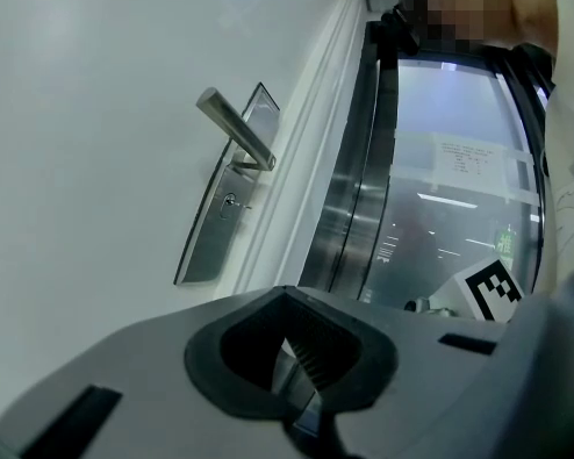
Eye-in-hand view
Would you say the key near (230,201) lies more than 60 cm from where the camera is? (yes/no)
no

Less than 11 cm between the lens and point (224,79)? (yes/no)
no

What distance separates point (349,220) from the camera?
around 62.7 cm

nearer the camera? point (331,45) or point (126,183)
point (126,183)

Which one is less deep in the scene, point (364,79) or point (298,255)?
point (298,255)

